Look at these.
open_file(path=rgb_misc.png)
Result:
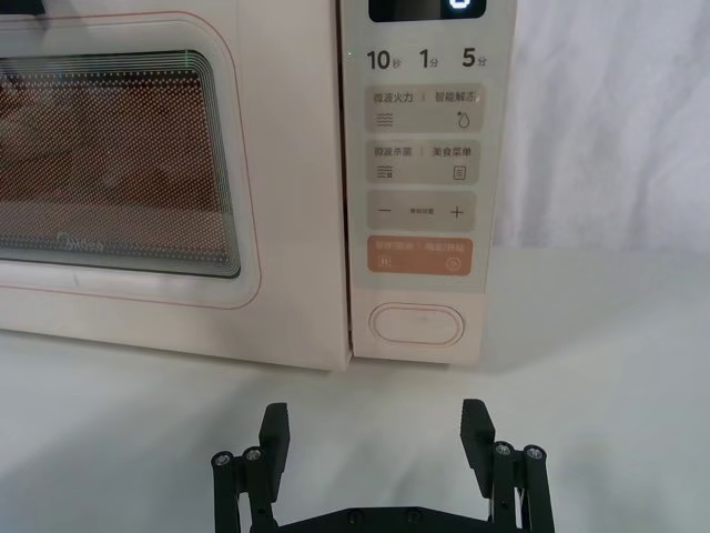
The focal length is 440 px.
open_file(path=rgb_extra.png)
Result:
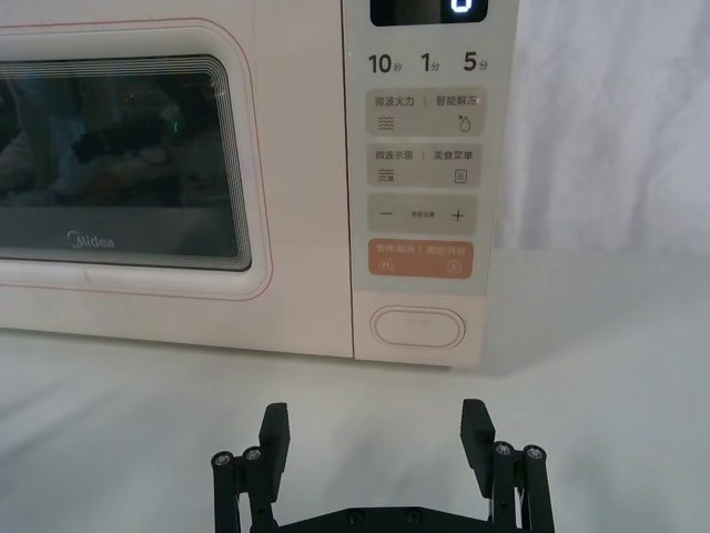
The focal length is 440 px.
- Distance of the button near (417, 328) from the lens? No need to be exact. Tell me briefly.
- I'd say 269 mm.
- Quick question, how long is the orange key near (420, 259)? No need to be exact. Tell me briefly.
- Approximately 59 mm.
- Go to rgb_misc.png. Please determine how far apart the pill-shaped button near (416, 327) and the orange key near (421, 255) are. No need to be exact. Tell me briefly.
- ~48 mm
